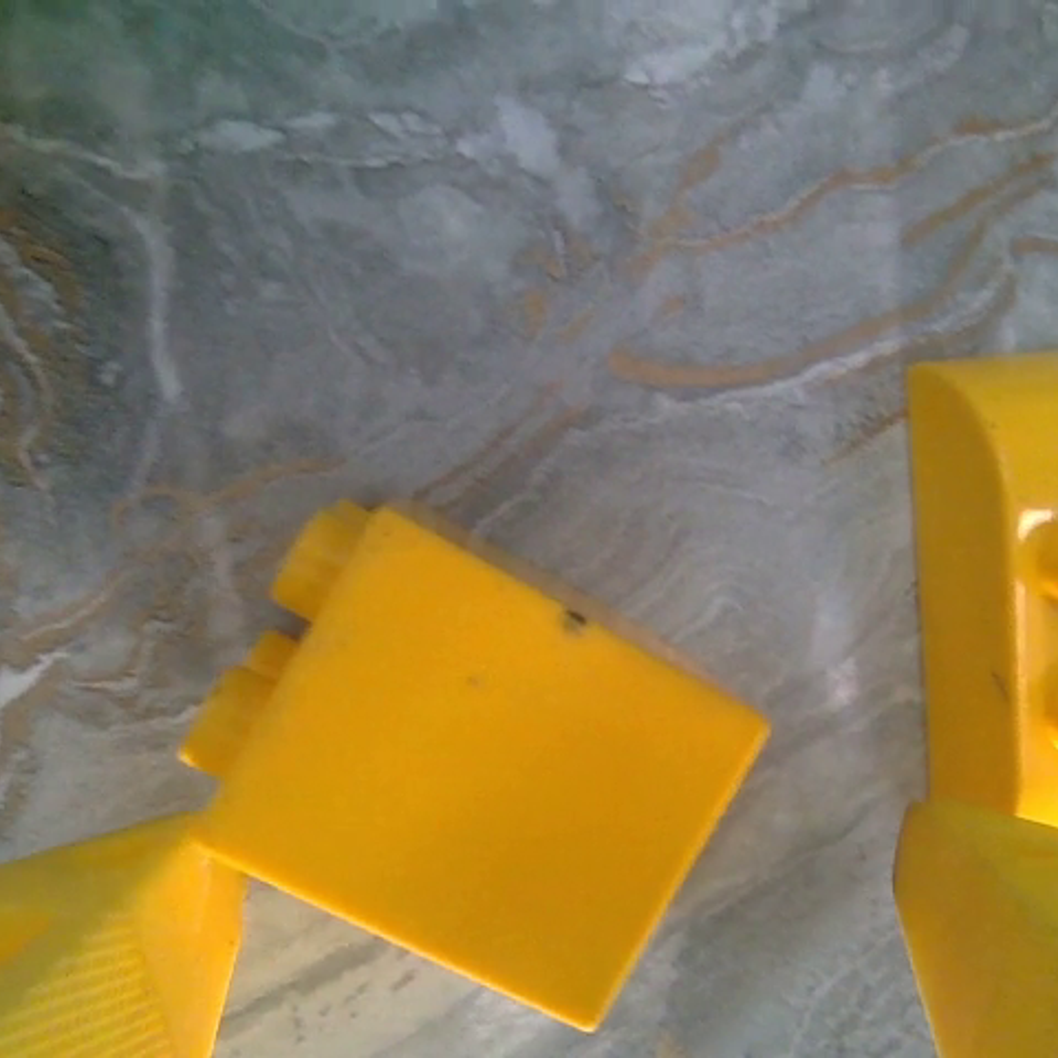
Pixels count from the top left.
Measured from the camera, the yellow lego at (466, 770) is 3 inches away.
End to end, the yellow lego at (466, 770) spans about 2 inches.
